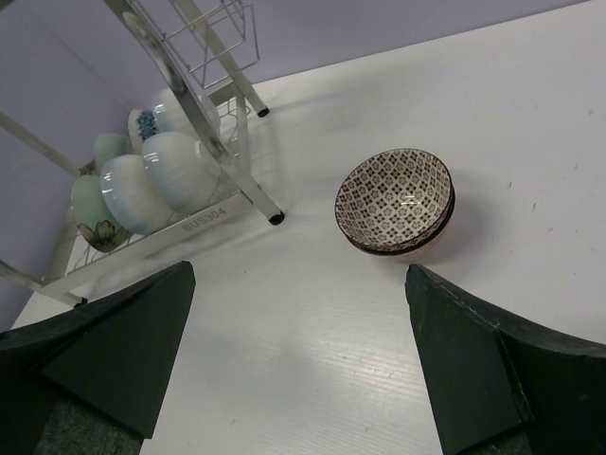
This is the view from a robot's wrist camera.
<question>Taking depth into account, what's the distance between pixel (382, 218) and the brown-patterned bowl near (395, 197)?</question>
<answer>Around 2.8 cm.</answer>
<question>Estimate the camera's range to pixel (4, 209).</question>
<answer>It's about 71.7 cm away.</answer>
<question>What's the length of the vector from pixel (138, 368) to pixel (23, 356)?</question>
<answer>Looks like 4.5 cm.</answer>
<question>Please tell me the depth of the brown-patterned bowl near (395, 197) as seen from the camera.</question>
<answer>The camera is 41.7 cm from the brown-patterned bowl near (395, 197).</answer>
